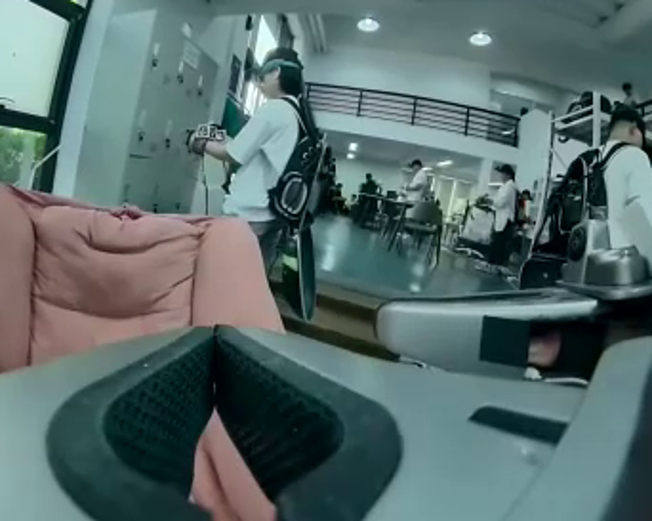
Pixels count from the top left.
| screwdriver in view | N |
| pixel of the chair | <103, 277> |
| line length the surface at <14, 287> to the surface at <63, 25> | 204cm |
| the surface at <281, 8> observed depth | 209cm |
